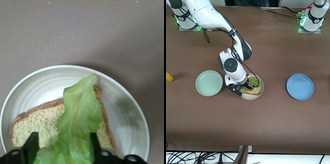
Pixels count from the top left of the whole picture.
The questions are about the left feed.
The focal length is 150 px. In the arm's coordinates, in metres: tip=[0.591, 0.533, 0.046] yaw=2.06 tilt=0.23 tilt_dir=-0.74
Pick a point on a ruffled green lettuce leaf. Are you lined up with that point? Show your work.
Ruffled green lettuce leaf: at (81, 108)
Going straight down, the gripper lands at: (65, 140)
Error right in the image ≈ 0.019 m
Error up in the image ≈ 0.038 m
Image right, in the arm's axes = (cos(yaw), sin(yaw)) = (cos(2.06), sin(2.06)) = (-0.470, 0.883)
Image up, in the arm's axes = (-sin(yaw), cos(yaw)) = (-0.883, -0.470)
Move = error right × image right + error up × image up = 0.019 × (-0.470, 0.883) + 0.038 × (-0.883, -0.470) = (-0.042, -0.001) m
New position = tip + move = (0.591, 0.533) + (-0.042, -0.001) = (0.549, 0.532) m
Distance to move = √((-0.042)² + (-0.001)²) = 0.042 m
Lined up (within 0.02 m)? 0.042 ≥ 0.02, so no
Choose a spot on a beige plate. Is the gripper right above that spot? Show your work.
Beige plate: at (47, 77)
Going straight down, the gripper lands at: (65, 140)
Error right in the image ≈ -0.032 m
Error up in the image ≈ 0.066 m
Image right, in the arm's axes = (cos(yaw), sin(yaw)) = (cos(2.06), sin(2.06)) = (-0.470, 0.883)
Image up, in the arm's axes = (-sin(yaw), cos(yaw)) = (-0.883, -0.470)
Move = error right × image right + error up × image up = -0.032 × (-0.470, 0.883) + 0.066 × (-0.883, -0.470) = (-0.043, -0.059) m
New position = tip + move = (0.591, 0.533) + (-0.043, -0.059) = (0.548, 0.474) m
Distance to move = √((-0.043)² + (-0.059)²) = 0.073 m
Lined up (within 0.02 m)? 0.073 ≥ 0.02, so no
